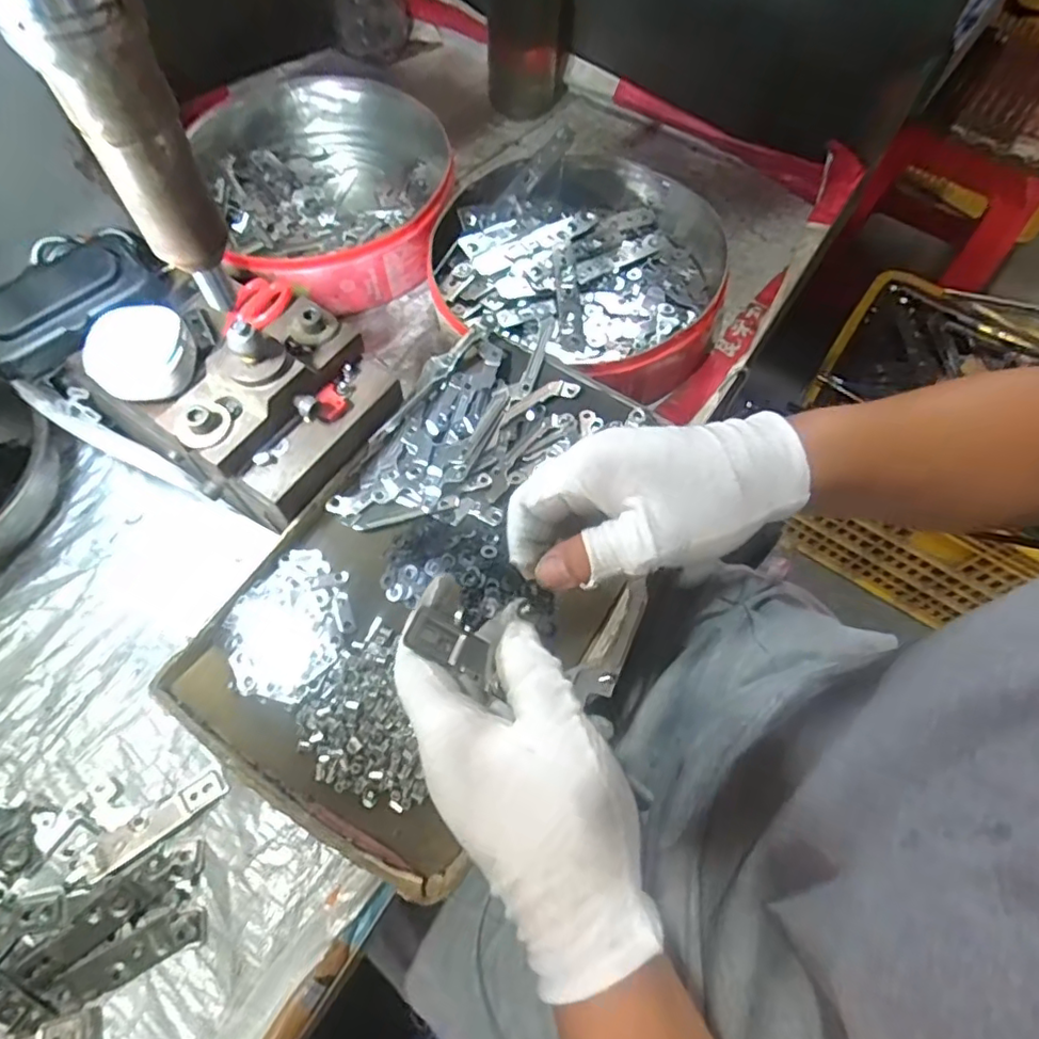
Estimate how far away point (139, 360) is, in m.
0.351
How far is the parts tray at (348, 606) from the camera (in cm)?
36.9
